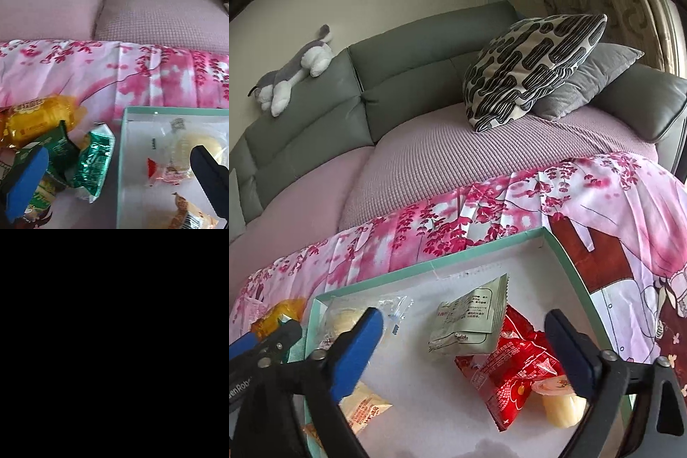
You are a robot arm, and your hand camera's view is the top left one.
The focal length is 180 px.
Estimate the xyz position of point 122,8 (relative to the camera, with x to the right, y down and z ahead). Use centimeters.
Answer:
(1.9, -25.4, 36.4)

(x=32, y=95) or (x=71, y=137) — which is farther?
(x=32, y=95)

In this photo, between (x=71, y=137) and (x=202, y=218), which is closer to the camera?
(x=202, y=218)

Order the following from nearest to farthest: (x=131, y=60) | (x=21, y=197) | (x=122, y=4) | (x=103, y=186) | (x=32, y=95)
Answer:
(x=21, y=197) < (x=103, y=186) < (x=32, y=95) < (x=131, y=60) < (x=122, y=4)

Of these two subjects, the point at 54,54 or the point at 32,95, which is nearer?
the point at 32,95

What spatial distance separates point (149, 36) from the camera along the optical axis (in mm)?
314

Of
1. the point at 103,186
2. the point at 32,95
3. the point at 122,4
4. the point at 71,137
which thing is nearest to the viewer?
the point at 103,186

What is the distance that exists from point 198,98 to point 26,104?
221mm

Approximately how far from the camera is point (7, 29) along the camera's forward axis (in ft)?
1.107

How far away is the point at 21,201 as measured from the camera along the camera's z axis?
0.071 meters

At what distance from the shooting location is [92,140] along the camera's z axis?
145mm

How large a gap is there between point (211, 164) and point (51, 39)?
357 mm

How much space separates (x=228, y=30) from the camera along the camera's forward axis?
0.314 m

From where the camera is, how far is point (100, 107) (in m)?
0.221

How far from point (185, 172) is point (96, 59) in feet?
0.677

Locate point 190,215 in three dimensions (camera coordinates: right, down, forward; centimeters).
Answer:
(6.4, 8.8, 12.1)

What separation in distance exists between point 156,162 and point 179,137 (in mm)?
32

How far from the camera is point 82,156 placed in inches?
5.53

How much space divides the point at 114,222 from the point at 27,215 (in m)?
0.095

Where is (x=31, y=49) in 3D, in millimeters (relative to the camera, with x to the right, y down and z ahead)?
(-155, -116, 280)

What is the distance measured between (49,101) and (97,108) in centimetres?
6.5

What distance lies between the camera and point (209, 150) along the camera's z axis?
0.143 meters

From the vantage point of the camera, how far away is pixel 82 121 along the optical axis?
0.697 feet
